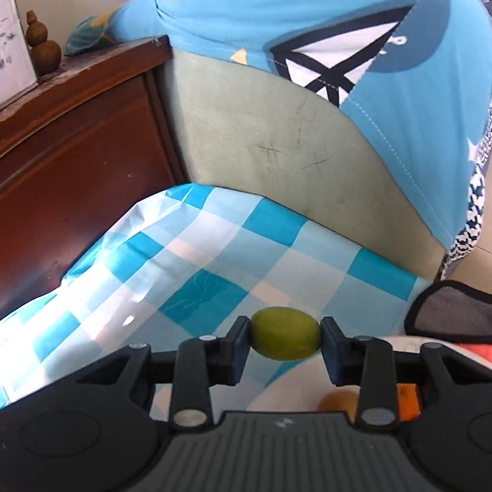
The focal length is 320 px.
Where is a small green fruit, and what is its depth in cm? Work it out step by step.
Position in the image: (285, 332)
Endpoints: (285, 307), (285, 361)
Size in pixels = 361 - 307 = 54 px
Real size ≈ 2.4 cm
Depth = focal length × real size / size in pixels = 320 × 2.4 / 54 = 14.2 cm
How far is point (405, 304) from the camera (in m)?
0.233
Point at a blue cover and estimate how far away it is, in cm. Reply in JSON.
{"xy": [331, 67], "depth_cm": 18.6}
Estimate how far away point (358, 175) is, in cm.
23.5
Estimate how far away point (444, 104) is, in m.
0.163
